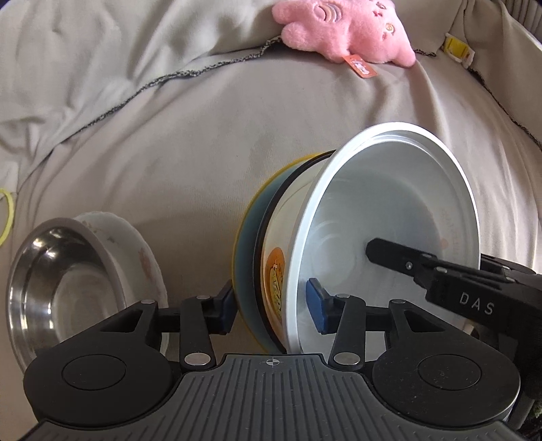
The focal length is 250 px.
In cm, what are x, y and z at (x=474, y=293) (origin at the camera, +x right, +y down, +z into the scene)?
(9.5, 3.3, 8.7)

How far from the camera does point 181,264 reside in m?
0.223

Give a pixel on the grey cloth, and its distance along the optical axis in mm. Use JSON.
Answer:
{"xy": [189, 146], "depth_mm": 272}

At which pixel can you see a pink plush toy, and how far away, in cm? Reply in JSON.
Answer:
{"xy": [342, 31], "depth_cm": 29.0}

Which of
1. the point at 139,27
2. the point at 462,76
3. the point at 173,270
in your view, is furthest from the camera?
the point at 462,76

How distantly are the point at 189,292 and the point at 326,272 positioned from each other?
126mm

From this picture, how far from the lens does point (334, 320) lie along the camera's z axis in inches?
3.83

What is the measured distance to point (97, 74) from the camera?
0.275 m

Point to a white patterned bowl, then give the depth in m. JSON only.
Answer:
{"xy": [144, 258], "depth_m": 0.202}

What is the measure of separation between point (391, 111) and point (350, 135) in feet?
0.279

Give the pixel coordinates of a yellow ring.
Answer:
[11, 214]

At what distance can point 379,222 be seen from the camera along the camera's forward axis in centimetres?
15.6

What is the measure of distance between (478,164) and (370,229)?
272 millimetres

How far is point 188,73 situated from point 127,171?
0.185m

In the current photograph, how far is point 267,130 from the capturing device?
27.8 centimetres

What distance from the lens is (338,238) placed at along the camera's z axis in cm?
16.0

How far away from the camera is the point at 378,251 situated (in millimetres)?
154

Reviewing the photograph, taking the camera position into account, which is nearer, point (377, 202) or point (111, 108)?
point (377, 202)

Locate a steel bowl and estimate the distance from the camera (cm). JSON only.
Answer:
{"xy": [60, 281], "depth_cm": 18.6}

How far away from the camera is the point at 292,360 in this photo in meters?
0.060

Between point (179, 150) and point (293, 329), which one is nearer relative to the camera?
point (293, 329)

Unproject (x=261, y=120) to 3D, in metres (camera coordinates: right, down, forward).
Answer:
(-0.013, -0.123, 0.284)
